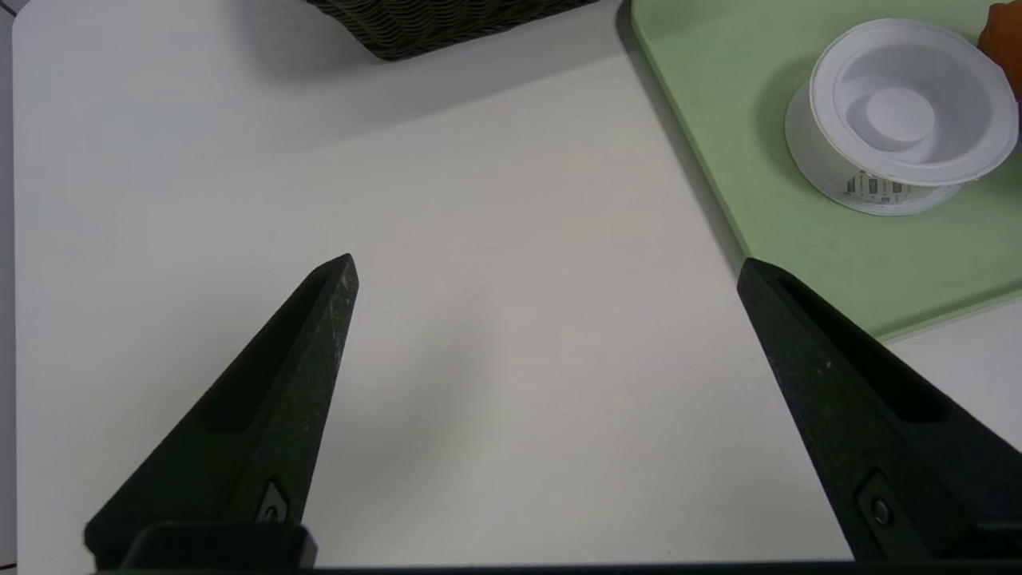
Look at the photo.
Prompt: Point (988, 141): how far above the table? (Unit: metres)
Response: ~0.03 meters

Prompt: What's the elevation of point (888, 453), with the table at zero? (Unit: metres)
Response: ~0.20 meters

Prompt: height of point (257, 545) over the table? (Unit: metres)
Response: ~0.22 meters

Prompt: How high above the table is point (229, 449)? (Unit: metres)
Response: ~0.21 meters

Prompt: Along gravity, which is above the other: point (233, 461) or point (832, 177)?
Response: point (233, 461)

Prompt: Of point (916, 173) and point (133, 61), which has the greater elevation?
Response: point (916, 173)

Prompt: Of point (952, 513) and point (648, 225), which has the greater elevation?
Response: point (952, 513)

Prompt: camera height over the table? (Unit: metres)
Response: ~0.28 meters

